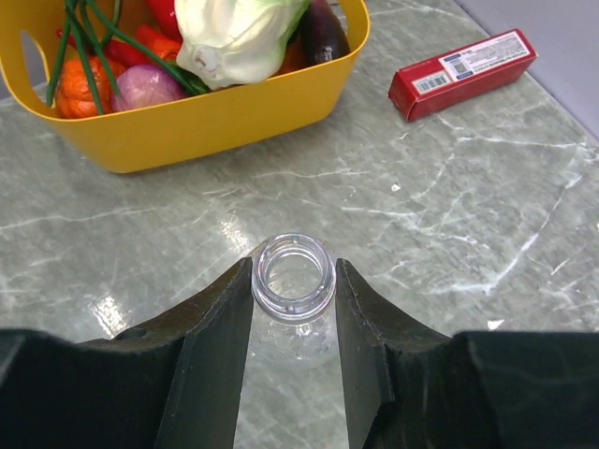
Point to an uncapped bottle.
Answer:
(293, 341)

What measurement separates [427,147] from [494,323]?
211 mm

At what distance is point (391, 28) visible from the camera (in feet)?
1.648

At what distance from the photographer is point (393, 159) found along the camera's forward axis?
0.431 meters

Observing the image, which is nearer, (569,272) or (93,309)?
(93,309)

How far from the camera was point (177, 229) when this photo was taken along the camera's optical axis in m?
0.374

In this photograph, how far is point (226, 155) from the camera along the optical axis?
40.8 centimetres

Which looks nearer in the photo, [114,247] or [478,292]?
[114,247]

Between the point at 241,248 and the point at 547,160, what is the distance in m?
0.390

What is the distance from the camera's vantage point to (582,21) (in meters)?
0.434

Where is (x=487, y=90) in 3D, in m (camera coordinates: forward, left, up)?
(0.475, -0.235, 0.172)

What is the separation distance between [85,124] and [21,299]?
0.182m

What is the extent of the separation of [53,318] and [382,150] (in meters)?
0.378

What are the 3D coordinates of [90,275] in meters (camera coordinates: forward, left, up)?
(0.350, 0.207, -0.051)

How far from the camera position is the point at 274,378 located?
33.7cm

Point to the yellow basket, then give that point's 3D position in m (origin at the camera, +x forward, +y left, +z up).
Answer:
(224, 122), at (0.338, 0.076, 0.092)

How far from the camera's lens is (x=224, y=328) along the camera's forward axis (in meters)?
0.094

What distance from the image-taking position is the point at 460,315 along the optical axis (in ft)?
1.234
